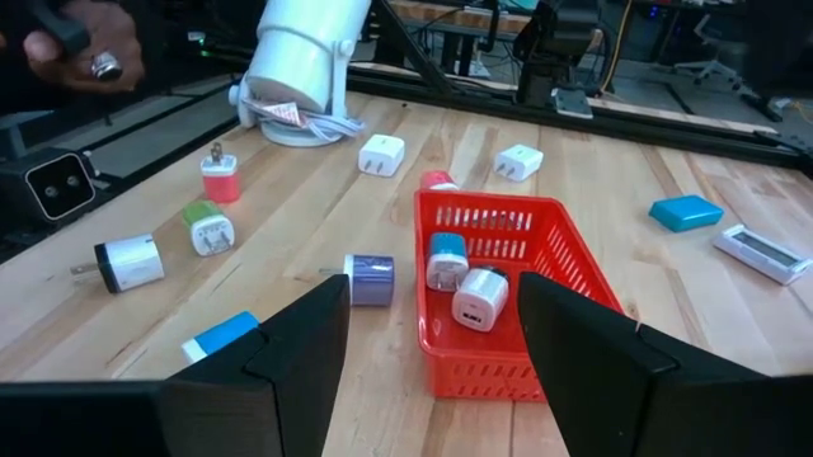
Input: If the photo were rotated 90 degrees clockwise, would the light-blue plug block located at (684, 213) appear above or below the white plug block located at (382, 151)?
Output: below
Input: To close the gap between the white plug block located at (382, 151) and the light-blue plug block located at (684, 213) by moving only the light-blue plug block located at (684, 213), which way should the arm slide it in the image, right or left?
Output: left
